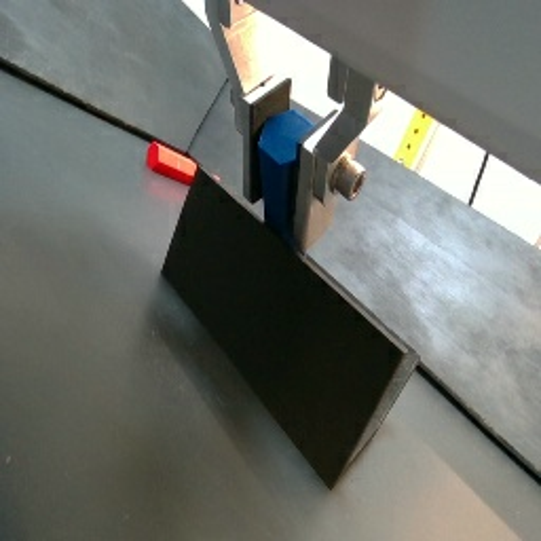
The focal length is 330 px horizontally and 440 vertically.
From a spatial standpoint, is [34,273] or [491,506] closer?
[34,273]

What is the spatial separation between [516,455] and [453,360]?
0.073 m

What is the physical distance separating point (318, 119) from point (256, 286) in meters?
0.440

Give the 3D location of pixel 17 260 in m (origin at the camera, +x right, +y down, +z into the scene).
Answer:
(-0.093, -0.003, 0.124)

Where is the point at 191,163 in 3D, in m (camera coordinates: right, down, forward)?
(-0.083, -0.094, 0.379)

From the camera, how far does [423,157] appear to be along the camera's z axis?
0.595 metres

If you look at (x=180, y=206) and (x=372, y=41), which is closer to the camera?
(x=372, y=41)

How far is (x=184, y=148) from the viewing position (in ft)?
1.652

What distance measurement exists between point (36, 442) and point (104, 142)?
291mm

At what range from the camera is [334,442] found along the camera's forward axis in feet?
0.408

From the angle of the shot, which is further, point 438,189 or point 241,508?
point 438,189

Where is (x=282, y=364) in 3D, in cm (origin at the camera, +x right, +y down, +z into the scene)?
(0.8, 2.9, 13.8)

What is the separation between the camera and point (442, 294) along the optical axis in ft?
1.164

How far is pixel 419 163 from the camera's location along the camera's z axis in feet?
1.955

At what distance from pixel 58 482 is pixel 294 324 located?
0.088m

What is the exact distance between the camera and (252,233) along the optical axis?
149 mm

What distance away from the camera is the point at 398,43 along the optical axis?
0.208ft

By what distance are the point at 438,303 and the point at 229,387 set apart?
0.957ft

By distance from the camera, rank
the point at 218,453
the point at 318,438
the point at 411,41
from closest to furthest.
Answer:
the point at 411,41 < the point at 218,453 < the point at 318,438

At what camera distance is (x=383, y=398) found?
0.387 ft

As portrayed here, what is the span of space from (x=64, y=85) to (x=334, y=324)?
37.3 centimetres

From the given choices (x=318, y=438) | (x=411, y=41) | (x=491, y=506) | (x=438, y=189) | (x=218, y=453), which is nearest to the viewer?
(x=411, y=41)

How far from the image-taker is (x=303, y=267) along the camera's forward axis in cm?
13.5
